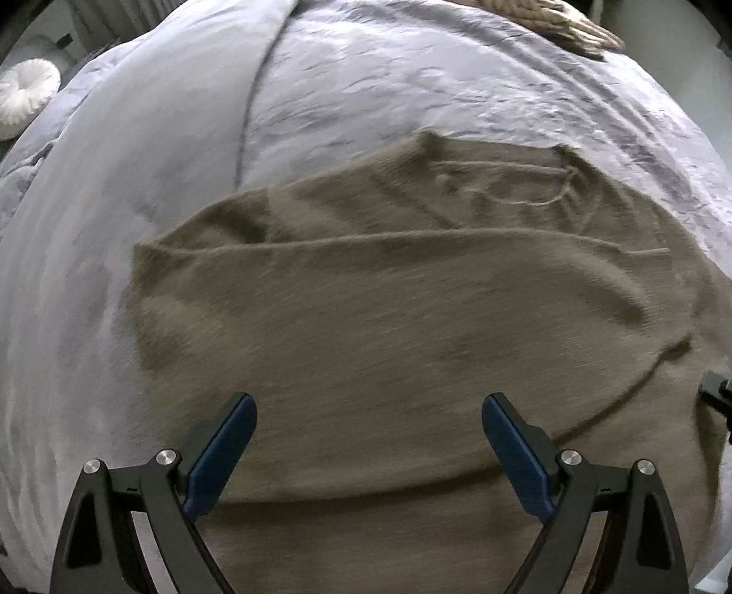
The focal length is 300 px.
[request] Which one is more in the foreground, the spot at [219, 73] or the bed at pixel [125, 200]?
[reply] bed at pixel [125, 200]
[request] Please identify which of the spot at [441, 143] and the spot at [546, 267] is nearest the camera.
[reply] spot at [546, 267]
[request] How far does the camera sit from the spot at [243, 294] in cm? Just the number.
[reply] 15.4
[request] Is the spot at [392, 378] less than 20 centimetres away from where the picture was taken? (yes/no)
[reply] Yes.
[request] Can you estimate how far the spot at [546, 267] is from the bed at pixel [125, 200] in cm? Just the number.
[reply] 29.3
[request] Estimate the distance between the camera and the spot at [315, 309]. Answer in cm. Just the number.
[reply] 15.3
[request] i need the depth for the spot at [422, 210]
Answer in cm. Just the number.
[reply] 17.2
